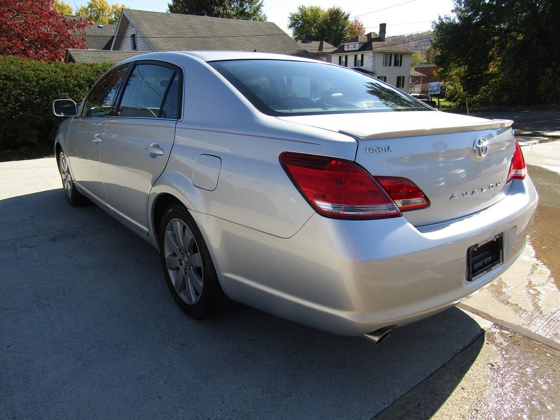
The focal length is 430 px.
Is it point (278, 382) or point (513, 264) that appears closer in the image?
point (278, 382)

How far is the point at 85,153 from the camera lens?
414cm

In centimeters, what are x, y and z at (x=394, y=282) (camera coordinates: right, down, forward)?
(49, 31, 184)

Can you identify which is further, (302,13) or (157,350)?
(302,13)

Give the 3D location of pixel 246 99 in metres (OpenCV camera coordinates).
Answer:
(-0.18, -0.61, 2.39)

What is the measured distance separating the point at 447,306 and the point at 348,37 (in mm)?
80891

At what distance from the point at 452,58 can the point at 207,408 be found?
1304 inches

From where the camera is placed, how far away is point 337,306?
1.88 m

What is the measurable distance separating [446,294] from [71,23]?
19.1 meters

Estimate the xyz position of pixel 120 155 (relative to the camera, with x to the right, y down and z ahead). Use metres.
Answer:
(-1.24, -0.42, 3.33)

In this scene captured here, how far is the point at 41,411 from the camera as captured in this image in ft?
6.68

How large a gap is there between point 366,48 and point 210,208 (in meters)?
57.9

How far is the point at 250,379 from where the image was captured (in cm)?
227

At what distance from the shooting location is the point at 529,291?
10.5 feet

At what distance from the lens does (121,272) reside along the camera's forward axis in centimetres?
353

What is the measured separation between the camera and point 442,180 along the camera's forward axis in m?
2.04

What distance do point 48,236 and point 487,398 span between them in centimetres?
406

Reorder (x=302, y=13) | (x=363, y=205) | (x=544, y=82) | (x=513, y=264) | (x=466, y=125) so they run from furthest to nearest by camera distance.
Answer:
(x=302, y=13), (x=544, y=82), (x=513, y=264), (x=466, y=125), (x=363, y=205)

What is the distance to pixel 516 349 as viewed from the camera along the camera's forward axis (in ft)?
8.22

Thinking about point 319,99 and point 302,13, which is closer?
point 319,99

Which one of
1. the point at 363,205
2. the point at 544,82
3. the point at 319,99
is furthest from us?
the point at 544,82

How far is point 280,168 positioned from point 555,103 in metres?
32.3

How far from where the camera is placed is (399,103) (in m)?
2.91
